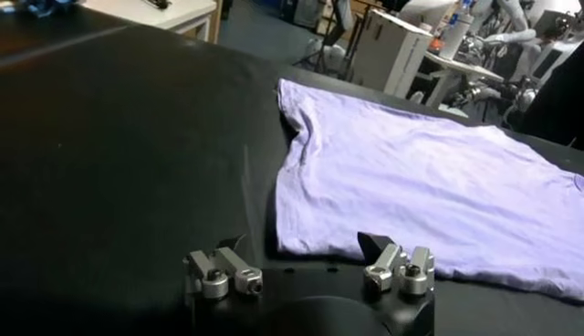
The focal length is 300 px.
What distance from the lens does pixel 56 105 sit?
1.032ft

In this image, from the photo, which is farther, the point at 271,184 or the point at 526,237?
the point at 526,237

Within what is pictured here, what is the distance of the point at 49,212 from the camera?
21.1 centimetres

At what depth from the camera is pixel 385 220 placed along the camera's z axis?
0.30 metres

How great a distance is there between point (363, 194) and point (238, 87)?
28.1 centimetres

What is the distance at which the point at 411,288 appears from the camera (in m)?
0.16

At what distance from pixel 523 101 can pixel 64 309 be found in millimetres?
1972

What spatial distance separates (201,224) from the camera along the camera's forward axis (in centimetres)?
24.0

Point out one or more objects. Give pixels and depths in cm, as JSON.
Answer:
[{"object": "shirt", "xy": [410, 173], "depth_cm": 39.4}]

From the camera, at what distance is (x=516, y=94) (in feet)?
5.16

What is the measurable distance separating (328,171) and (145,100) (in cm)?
24.3

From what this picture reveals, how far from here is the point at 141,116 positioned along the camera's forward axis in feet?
1.12

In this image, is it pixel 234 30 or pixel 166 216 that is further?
pixel 234 30

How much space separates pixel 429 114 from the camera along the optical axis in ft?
2.09

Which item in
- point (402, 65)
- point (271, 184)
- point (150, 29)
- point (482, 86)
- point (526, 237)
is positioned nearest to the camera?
point (271, 184)

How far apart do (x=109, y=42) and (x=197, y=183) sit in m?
0.38

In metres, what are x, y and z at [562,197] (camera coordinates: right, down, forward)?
(0.415, 0.044, 0.455)

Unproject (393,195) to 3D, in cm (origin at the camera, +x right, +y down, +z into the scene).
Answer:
(11.5, 3.1, 34.0)
